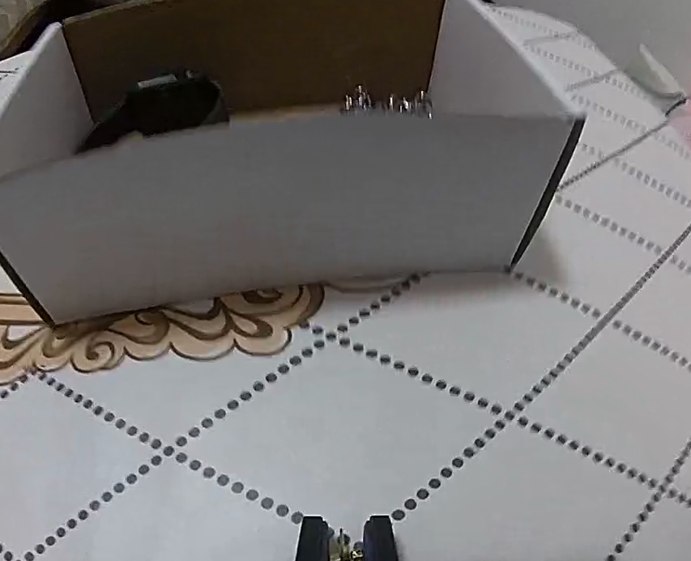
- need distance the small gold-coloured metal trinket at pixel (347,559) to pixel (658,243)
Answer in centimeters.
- approx 20.1 cm
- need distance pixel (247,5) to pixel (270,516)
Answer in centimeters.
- approx 20.6 cm
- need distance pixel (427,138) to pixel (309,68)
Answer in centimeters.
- approx 12.4 cm
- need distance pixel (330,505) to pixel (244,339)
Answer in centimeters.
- approx 6.2 cm
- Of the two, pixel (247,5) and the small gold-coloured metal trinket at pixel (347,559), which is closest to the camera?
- It looks like the small gold-coloured metal trinket at pixel (347,559) is nearer.
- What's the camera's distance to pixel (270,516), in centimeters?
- I'd say 12.7 cm.
